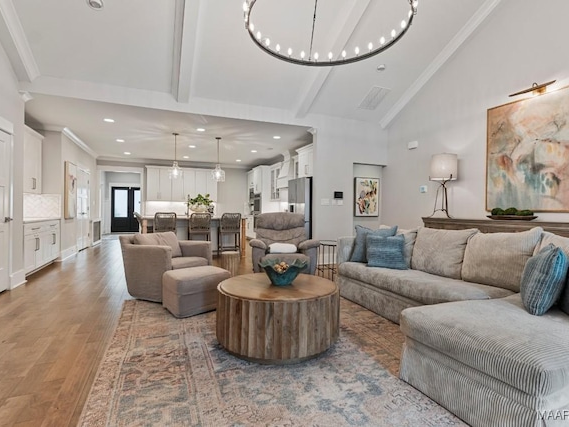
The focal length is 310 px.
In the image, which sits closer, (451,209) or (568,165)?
(568,165)

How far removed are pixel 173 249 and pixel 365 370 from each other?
276 cm

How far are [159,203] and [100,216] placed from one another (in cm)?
200

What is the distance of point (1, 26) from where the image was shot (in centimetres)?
343

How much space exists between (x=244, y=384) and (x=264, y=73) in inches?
164

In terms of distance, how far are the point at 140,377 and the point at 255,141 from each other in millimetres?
5756

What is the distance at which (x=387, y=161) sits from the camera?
6447 millimetres

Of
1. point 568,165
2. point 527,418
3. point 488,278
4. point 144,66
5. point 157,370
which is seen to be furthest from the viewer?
point 144,66

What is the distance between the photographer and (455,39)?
15.5 ft

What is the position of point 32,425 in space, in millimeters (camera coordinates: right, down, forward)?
(-1233, 1036, 1506)

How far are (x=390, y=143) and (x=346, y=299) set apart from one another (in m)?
3.91

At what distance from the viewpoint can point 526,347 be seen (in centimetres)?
142

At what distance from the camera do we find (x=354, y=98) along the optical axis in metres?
5.50

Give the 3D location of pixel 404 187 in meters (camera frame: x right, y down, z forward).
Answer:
(2.30, -0.50, 6.01)

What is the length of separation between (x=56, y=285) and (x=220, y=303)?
3.25 metres

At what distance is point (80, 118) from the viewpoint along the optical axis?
540 centimetres

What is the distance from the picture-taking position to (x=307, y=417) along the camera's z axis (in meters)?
1.58

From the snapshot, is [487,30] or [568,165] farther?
[487,30]

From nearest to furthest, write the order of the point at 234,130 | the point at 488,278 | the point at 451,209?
the point at 488,278, the point at 451,209, the point at 234,130

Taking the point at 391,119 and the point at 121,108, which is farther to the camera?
the point at 391,119

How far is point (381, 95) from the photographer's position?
218 inches

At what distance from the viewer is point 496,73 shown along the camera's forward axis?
4.36 metres

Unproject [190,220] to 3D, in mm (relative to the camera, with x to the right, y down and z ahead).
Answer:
(-1953, 144, 6426)
